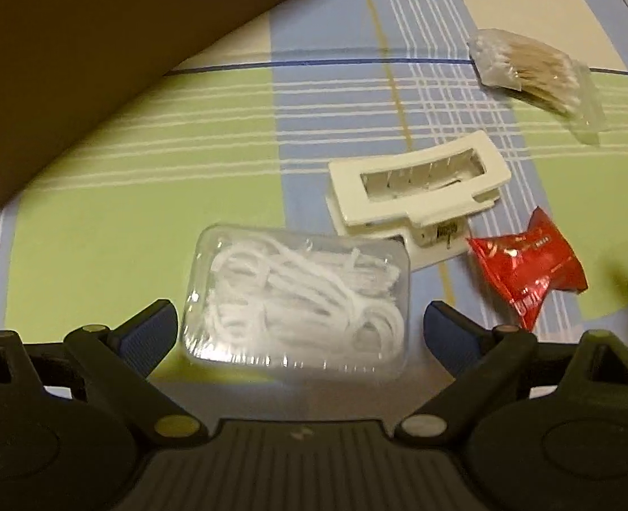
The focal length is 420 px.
distance the surface at (259, 352) to the surface at (381, 183) ... 3.6 inches
range to the surface at (259, 352) ... 5.4 inches
the surface at (38, 390) range from camera ... 2.5 inches
the surface at (381, 183) depth value ... 7.1 inches
range to the surface at (169, 327) ... 5.2 inches
